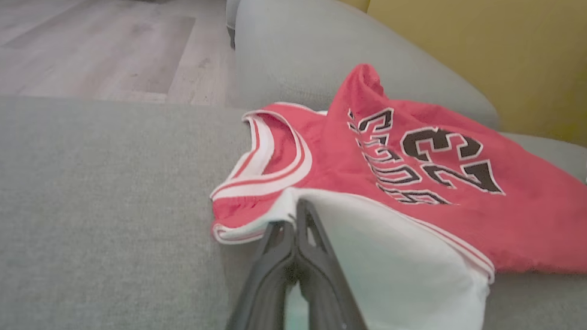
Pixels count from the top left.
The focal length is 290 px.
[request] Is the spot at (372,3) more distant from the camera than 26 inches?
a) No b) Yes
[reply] b
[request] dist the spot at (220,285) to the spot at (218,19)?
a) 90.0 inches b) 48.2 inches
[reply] a
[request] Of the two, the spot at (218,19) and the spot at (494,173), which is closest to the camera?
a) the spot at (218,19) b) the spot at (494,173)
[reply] b
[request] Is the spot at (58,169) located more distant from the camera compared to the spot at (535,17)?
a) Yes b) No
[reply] b
